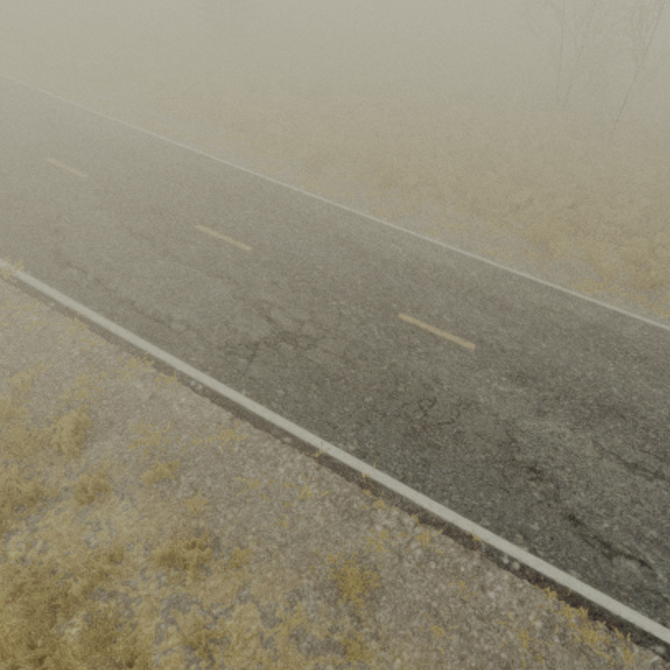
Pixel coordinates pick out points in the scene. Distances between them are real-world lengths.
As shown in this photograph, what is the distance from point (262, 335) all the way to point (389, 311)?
9.05ft

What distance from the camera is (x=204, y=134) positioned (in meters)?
18.9

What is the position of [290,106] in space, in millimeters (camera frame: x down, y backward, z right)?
(-9642, -21349, -1830)

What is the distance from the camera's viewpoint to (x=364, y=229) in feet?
46.6

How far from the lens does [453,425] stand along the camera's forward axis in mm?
9295

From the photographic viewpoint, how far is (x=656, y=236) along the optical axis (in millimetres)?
15489

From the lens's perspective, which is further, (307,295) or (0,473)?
(307,295)

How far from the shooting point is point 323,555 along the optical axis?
25.5ft

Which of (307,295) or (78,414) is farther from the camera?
(307,295)

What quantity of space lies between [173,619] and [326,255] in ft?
26.7

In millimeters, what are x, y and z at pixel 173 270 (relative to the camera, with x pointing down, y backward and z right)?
(-1507, -12097, -3569)

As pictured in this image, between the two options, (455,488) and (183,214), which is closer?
(455,488)

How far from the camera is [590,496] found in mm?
8393

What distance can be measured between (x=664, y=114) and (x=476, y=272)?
69.5 ft

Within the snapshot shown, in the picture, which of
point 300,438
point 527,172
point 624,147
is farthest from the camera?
point 624,147

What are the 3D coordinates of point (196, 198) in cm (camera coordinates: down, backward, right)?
(-385, -1465, -378)

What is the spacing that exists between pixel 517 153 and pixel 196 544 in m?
18.0

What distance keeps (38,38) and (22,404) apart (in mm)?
22810

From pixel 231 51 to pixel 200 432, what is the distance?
25637 millimetres

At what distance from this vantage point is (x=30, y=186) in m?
14.4

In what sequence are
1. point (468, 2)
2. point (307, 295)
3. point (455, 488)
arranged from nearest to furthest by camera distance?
point (455, 488), point (307, 295), point (468, 2)

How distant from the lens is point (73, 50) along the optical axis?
24.9 m
